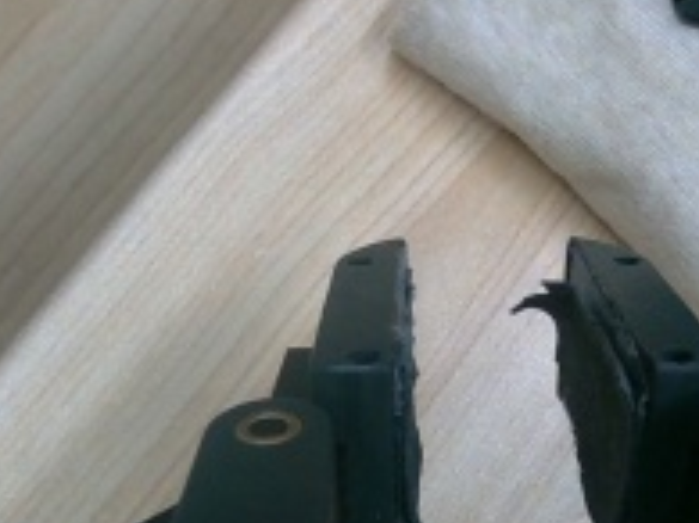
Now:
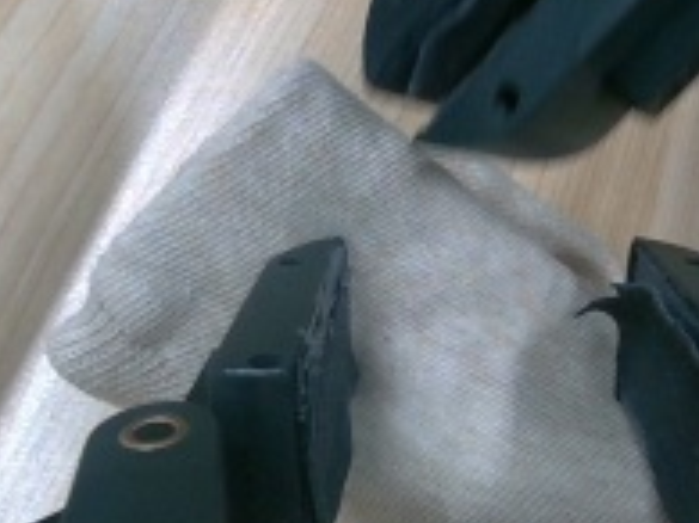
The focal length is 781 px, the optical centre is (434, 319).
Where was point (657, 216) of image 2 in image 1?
out of view
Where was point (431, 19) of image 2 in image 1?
moved
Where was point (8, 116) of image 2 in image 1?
out of view
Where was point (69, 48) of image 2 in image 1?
out of view
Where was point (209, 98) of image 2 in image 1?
out of view
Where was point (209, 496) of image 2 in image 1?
on the gripper
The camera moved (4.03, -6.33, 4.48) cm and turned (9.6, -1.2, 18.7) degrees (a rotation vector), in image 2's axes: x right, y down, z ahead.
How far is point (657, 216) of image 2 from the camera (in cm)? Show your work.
Same point in image 1: out of view, so can't triangulate
Estimated depth: about 15.0 cm
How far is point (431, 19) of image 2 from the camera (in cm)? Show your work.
Same point in image 1: it moved, so can't triangulate
Estimated depth: about 8.3 cm
